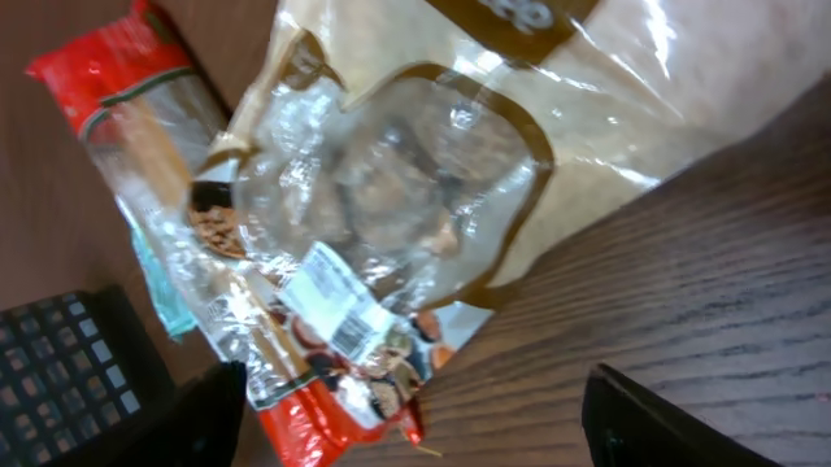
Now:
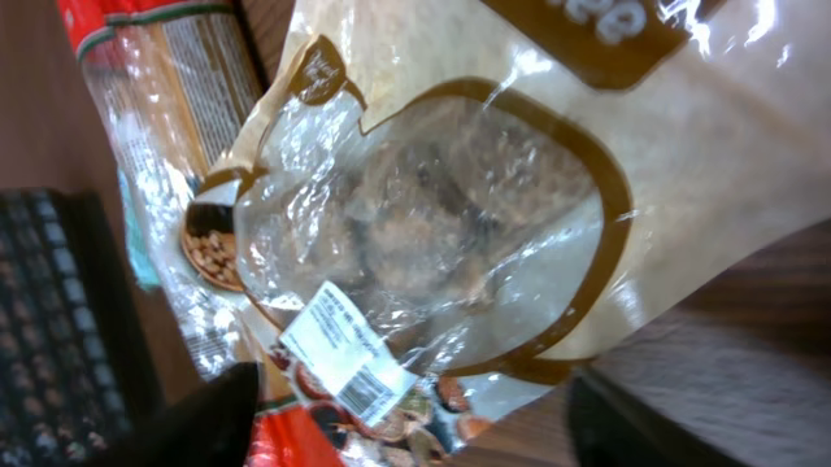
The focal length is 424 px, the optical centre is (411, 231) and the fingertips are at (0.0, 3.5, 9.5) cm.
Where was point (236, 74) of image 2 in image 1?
[209, 118]
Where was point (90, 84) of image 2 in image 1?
[96, 160]
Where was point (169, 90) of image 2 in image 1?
[158, 143]
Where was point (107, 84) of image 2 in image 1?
[108, 154]
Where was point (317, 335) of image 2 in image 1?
[310, 288]
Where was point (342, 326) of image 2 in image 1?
[331, 278]
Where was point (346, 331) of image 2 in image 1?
[335, 282]
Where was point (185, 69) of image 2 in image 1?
[167, 124]
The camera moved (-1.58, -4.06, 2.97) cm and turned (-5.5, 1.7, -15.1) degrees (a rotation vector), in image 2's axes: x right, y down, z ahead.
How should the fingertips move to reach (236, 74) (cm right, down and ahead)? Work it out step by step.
In image 1: (209, 118)
Lens distortion: small
With the camera's turn undone = (209, 118) rotated by (5.5, -1.7, 15.1) degrees = (230, 18)
Parallax in y = 18 - 74 = -56 px
Pixels from centre = 18 - 231 = -213 px
Depth = (focal length * move down - pixels from centre * move ahead) / parallax = (424 * (-4.06) - (-213) * 2.97) / (-56) = (-1721.44 - (-632.61)) / (-56) = -1088.83 / (-56) = 19.4 cm
Right of the camera = (x - centre x) * depth / focal length = (236 - 411) * 19.4 / 424 = -8.0 cm
Down from the camera = (y - centre y) * depth / focal length = (74 - 231) * 19.4 / 424 = -7.2 cm
From the fingertips = (right, down, depth) - fingertips = (-8.0, -7.2, 19.4) - (0.0, 3.5, 9.5) = (-8.0, -10.7, 9.9) cm
If I closed now, would that point be between the fingertips? no
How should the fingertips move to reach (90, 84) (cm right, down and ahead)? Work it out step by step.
In image 1: (96, 160)
Lens distortion: small
With the camera's turn undone = (96, 160) rotated by (5.5, -1.7, 15.1) degrees = (103, 29)
Parallax in y = 29 - 84 = -55 px
Pixels from centre = 29 - 231 = -202 px
Depth = (focal length * move down - pixels from centre * move ahead) / parallax = (424 * (-4.06) - (-202) * 2.97) / (-55) = (-1721.44 - (-599.94)) / (-55) = -1121.5 / (-55) = 20.4 cm
Right of the camera ~ -15.7 cm
Down from the camera ~ -7.2 cm
From the fingertips = (right, down, depth) - fingertips = (-15.7, -7.2, 20.4) - (0.0, 3.5, 9.5) = (-15.7, -10.7, 10.9) cm
If I closed now, would that point be between the fingertips? no
